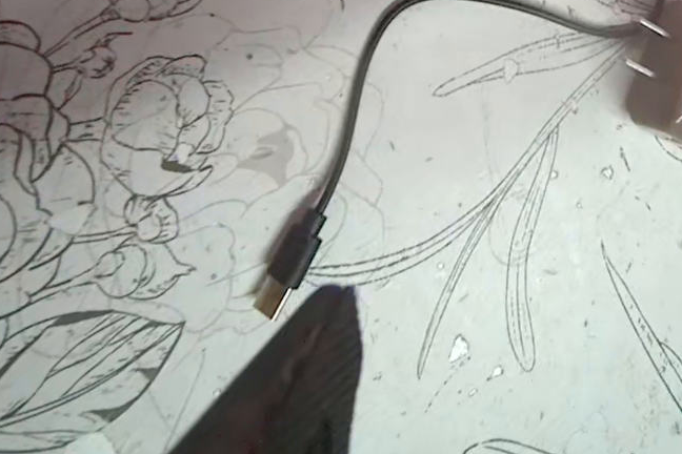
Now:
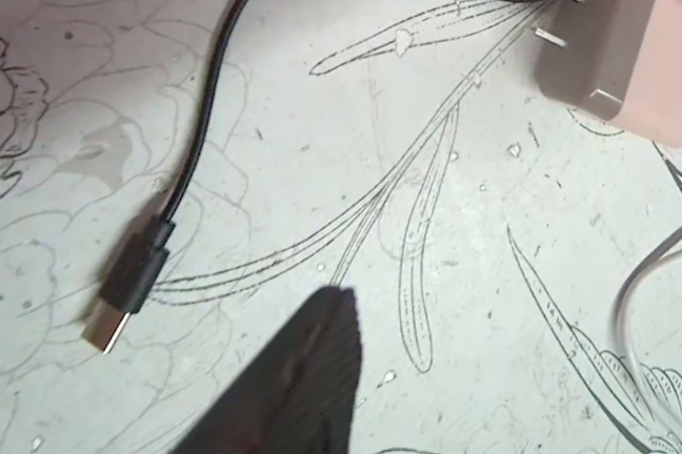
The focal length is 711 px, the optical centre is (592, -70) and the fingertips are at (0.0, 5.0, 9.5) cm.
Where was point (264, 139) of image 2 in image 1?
[396, 149]
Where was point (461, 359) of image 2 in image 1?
[560, 363]
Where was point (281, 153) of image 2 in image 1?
[409, 163]
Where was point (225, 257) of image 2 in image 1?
[364, 250]
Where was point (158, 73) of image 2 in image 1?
[315, 89]
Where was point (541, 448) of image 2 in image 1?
out of view
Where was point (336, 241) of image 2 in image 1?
[453, 243]
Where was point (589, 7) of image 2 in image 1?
[675, 42]
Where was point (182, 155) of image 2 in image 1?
[332, 159]
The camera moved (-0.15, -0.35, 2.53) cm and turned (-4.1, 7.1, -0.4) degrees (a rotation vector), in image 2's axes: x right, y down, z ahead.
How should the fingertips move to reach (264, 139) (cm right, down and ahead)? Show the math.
In image 1: (396, 149)
Lens distortion: small
Without the rotation = (396, 149) rotated by (4.1, -7.1, 0.4) degrees = (301, 101)
Disparity in y = 101 - 139 = -38 px
Pixels from centre = 101 - (-70) = 171 px
Depth = (focal length · move down - pixels from centre · move ahead) / disparity = (711 · (-0.35) - 171 · 2.53) / (-38) = (-248.85 - 432.63) / (-38) = -681.48 / (-38) = 17.9 cm
Right of the camera ≈ -8.2 cm
Down from the camera ≈ 4.9 cm
Offset = (right, down, depth) - fingertips = (-8.2, 4.9, 17.9) - (0.0, 5.0, 9.5) = (-8.2, -0.1, 8.4) cm
Between the fingers? no
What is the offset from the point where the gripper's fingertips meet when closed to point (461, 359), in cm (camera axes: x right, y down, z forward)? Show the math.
In image 1: (560, 363)
Lens distortion: small
Without the rotation = (560, 363) rotated by (4.1, -7.1, 0.4) degrees = (471, 301)
Disparity in y = 301 - 359 = -58 px
Pixels from centre = 301 - (-70) = 371 px
Depth = (focal length · move down - pixels from centre · move ahead) / disparity = (711 · (-0.35) - 371 · 2.53) / (-58) = (-248.85 - 938.63) / (-58) = -1187.48 / (-58) = 20.5 cm
Right of the camera ≈ -3.8 cm
Down from the camera ≈ 11.6 cm
Offset = (right, down, depth) - fingertips = (-3.8, 11.6, 20.5) - (0.0, 5.0, 9.5) = (-3.8, 6.6, 11.0) cm
Between the fingers? no
